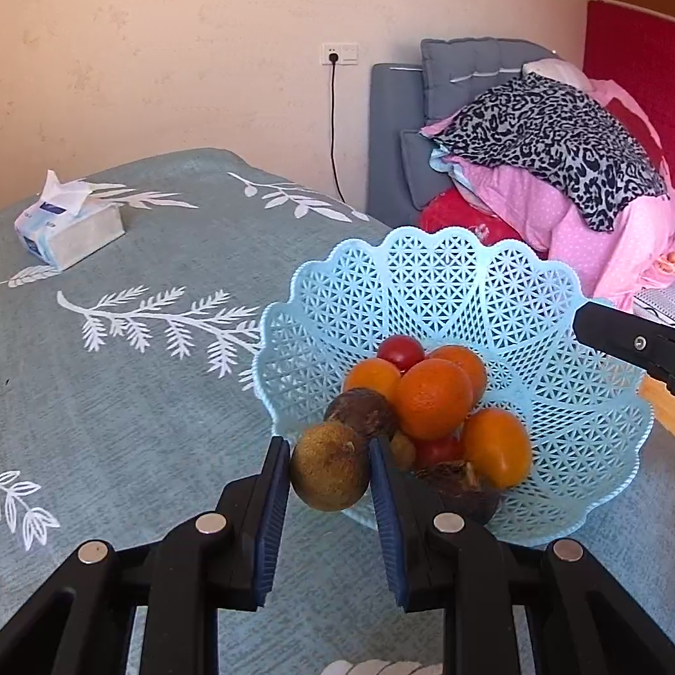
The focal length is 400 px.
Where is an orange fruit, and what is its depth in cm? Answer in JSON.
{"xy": [495, 443], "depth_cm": 17.1}
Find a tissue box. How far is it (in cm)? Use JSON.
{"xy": [67, 225], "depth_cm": 32.1}
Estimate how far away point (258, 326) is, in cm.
28.4
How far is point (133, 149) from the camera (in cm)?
99.2
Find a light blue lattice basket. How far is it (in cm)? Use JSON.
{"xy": [438, 289], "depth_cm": 27.3}
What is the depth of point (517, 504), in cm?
16.5
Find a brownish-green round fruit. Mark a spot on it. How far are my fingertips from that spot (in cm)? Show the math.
Where the fingertips would meet: at (328, 450), depth ~ 13.1 cm
Brownish-green round fruit: at (331, 461), depth ~ 11.4 cm
Ahead = object depth - fingertip depth = 11.4 - 13.1 = -1.7 cm
Right of the fingertips ~ 0.1 cm
Down from the fingertips ~ -0.1 cm
Straight-line distance = sqrt(ahead**2 + right**2 + down**2) = sqrt((-1.7)**2 + 0.1**2 + (-0.1)**2) = 1.7 cm
